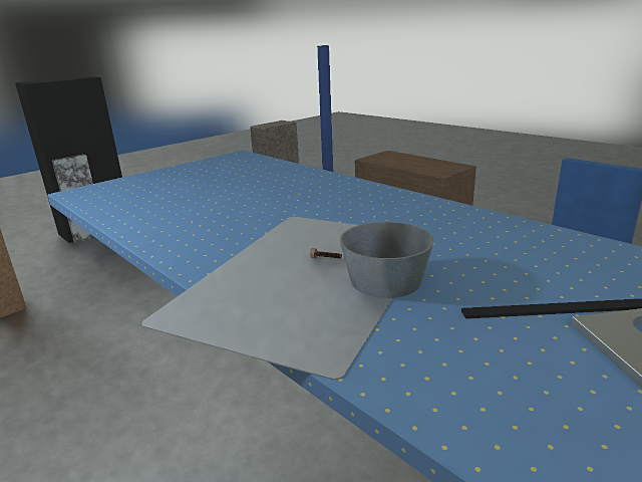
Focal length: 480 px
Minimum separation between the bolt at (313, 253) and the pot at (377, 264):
1.4 in
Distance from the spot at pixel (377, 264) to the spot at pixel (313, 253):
6.3 in
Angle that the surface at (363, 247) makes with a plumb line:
13 degrees
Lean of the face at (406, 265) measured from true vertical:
12 degrees
